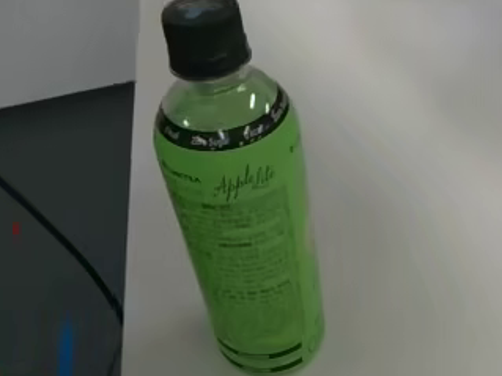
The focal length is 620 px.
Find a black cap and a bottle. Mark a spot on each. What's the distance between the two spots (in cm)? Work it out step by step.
Black cap: at (199, 36), depth: about 22.2 cm
Bottle: at (230, 154), depth: about 23.9 cm
Offset across the image: about 4.2 cm
Depth offset = 23.9 - 22.2 = 1.7 cm
Distance = sqrt(offset across the image^2 + depth offset^2) = sqrt(4.2^2 + 1.7^2) = 4.5 cm
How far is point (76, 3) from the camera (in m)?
1.78
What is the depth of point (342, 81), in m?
0.56
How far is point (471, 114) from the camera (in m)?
0.51
